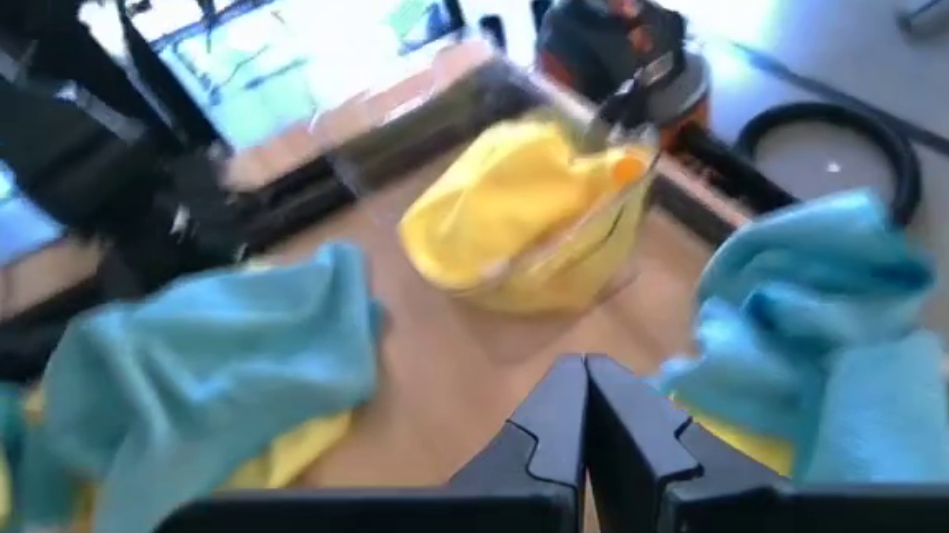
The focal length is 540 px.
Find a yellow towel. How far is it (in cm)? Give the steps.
Position in the image: (520, 210)
Endpoints: (495, 310), (550, 120)
Size in pixels = √((550 − 495)² + (310 − 120)²) = 198 px
Physical size ≈ 15.4 cm
Distance from the camera = focal length × physical size ÷ size in pixels = 540 × 15.4 ÷ 198 = 42.0 cm
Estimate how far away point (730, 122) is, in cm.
181.8
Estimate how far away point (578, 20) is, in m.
1.207
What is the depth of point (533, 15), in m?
1.340
